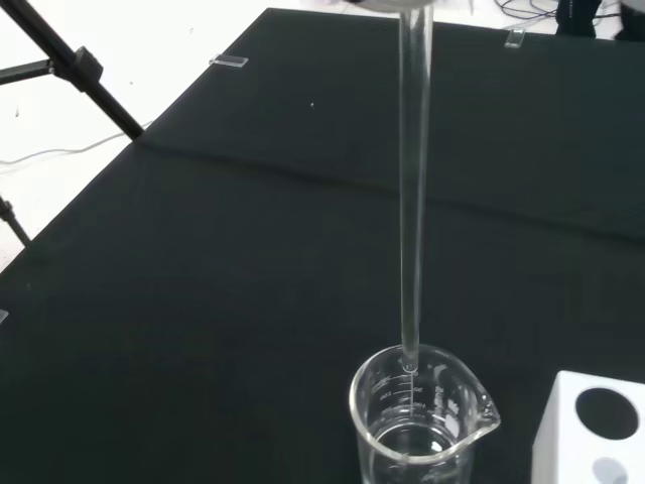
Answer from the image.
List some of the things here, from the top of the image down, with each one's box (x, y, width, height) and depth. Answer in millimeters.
- black tripod: [0, 0, 143, 246]; 659 mm
- clear plastic clip: [505, 29, 20, 19]; 764 mm
- clear plastic clip: [209, 54, 39, 15]; 784 mm
- clear glass beaker: [350, 345, 150, 139]; 385 mm
- white block with holes: [531, 371, 114, 113]; 311 mm

